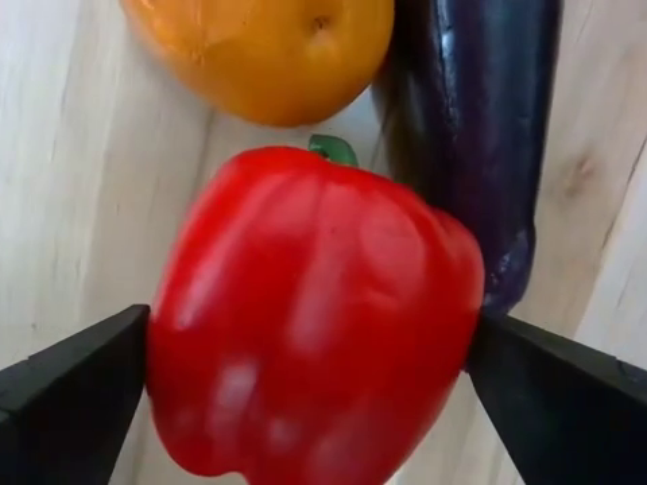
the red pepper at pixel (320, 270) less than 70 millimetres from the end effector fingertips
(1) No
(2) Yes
2
